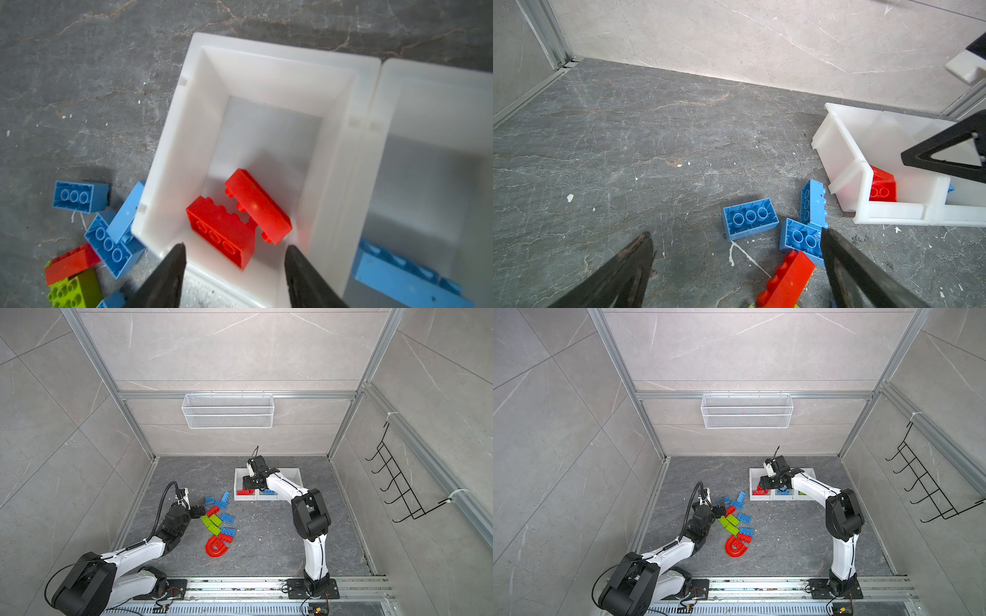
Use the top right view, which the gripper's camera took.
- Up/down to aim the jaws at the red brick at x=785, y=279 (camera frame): down
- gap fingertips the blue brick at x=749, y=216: 13.0 cm
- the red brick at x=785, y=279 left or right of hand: right
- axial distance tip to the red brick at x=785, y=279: 3.4 cm
